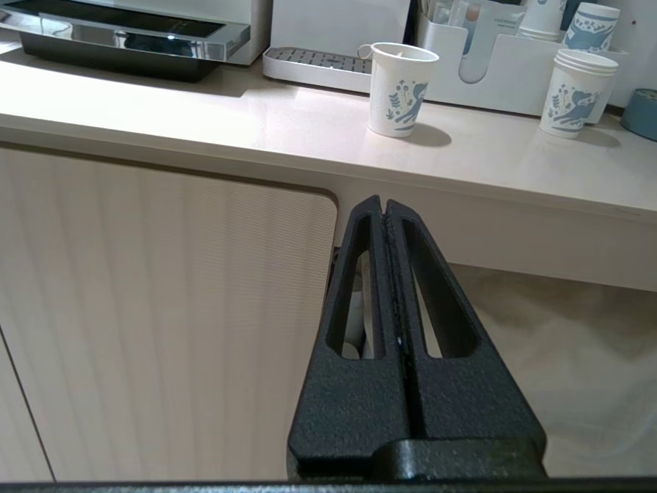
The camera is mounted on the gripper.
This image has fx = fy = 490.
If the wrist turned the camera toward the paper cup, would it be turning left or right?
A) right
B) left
A) right
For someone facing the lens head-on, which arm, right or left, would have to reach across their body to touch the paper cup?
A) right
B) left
A) right
